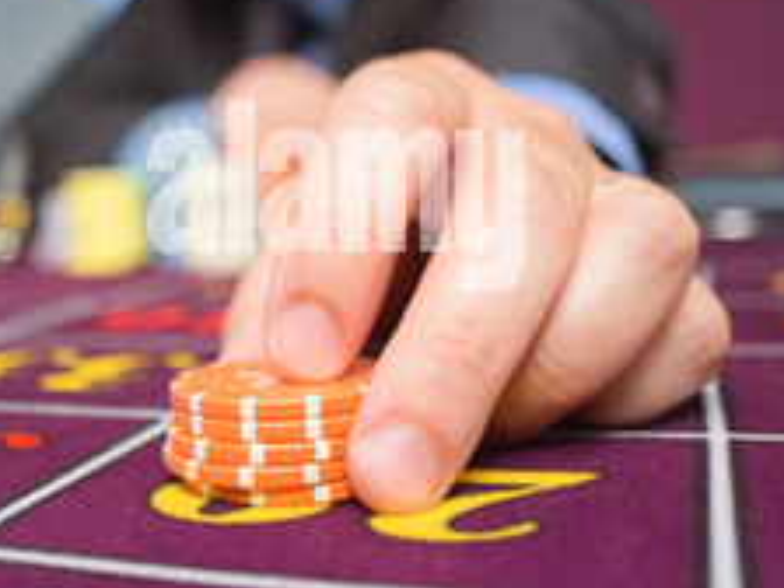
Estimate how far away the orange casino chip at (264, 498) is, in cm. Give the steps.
Opposite edges: (186, 490), (351, 491)
Real span ~ 2.7 cm
Span in pixels = sqrt((351 - 186)**2 + (491 - 490)**2) = 165 px
Focal length ~ 1340 px
Depth = focal length * real span / span in pixels = 1340 * 2.7 / 165 = 21.9 cm
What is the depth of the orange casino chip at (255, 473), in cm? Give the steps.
Opposite edges: (165, 464), (346, 480)
Real span ~ 3.0 cm
Span in pixels = sqrt((346 - 165)**2 + (480 - 464)**2) = 182 px
Depth = focal length * real span / span in pixels = 1340 * 3.0 / 182 = 22.1 cm
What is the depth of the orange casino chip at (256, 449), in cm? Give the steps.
Opposite edges: (165, 442), (344, 453)
Real span ~ 2.9 cm
Span in pixels = sqrt((344 - 165)**2 + (453 - 442)**2) = 179 px
Depth = focal length * real span / span in pixels = 1340 * 2.9 / 179 = 21.7 cm
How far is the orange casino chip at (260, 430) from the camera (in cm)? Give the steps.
Opposite edges: (169, 430), (349, 428)
Real span ~ 2.9 cm
Span in pixels = sqrt((349 - 169)**2 + (430 - 428)**2) = 180 px
Depth = focal length * real span / span in pixels = 1340 * 2.9 / 180 = 21.6 cm
